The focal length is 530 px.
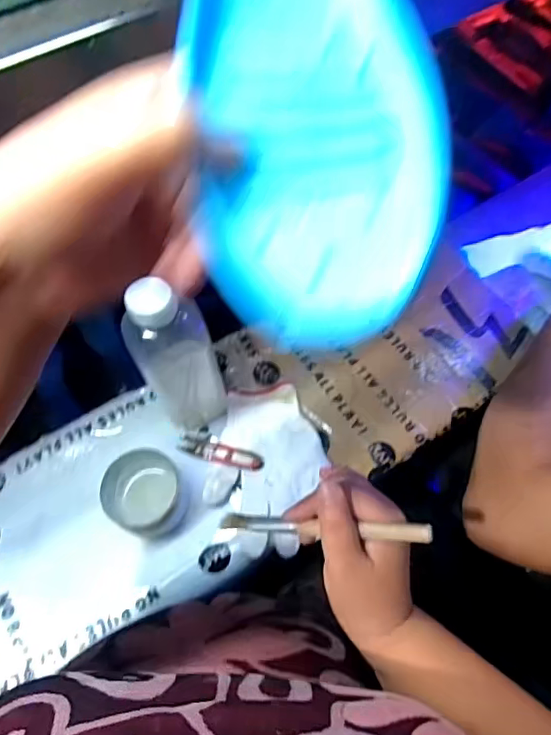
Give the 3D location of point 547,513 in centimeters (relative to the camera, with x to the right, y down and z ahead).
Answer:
(21.2, 11.4, 40.8)

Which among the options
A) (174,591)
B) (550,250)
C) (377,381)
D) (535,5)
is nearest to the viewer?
(174,591)

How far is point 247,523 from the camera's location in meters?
0.388

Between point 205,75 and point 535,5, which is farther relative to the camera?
point 535,5

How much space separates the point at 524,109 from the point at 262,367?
753 millimetres

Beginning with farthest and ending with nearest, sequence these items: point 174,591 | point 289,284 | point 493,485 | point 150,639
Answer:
point 174,591
point 493,485
point 150,639
point 289,284

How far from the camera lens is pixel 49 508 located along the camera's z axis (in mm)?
590

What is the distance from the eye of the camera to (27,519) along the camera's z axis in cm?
58.6

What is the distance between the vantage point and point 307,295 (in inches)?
6.97

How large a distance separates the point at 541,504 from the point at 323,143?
349mm

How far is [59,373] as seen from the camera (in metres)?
0.730

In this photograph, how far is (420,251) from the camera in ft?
0.551

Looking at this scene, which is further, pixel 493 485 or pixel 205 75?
pixel 493 485

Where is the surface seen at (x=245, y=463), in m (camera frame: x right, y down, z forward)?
(-0.034, 0.108, 0.590)

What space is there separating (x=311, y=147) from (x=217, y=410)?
46.0 cm

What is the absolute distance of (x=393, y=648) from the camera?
0.342m

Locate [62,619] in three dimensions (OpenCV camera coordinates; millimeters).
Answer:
(-218, 258, 539)

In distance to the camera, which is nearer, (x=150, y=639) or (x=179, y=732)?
(x=179, y=732)

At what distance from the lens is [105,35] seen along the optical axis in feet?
0.977

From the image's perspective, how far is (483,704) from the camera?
0.326m

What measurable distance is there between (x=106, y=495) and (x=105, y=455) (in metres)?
0.067

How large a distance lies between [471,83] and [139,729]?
115.7 centimetres

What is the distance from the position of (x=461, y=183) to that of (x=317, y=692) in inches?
30.46
